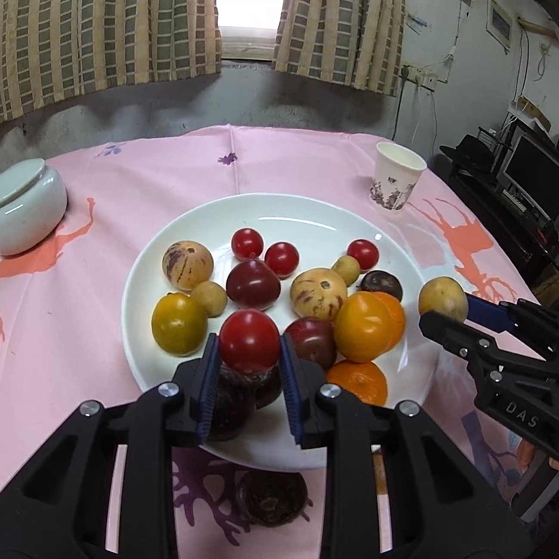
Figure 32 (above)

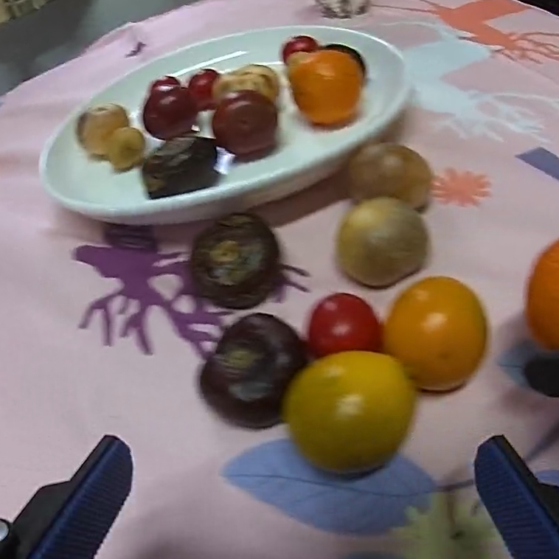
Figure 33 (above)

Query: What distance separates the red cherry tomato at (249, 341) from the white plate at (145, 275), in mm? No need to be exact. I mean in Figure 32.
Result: 130 mm
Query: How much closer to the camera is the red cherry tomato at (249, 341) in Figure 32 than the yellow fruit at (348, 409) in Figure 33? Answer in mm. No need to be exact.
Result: 22 mm
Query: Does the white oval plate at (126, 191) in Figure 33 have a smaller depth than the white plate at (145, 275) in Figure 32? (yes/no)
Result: no
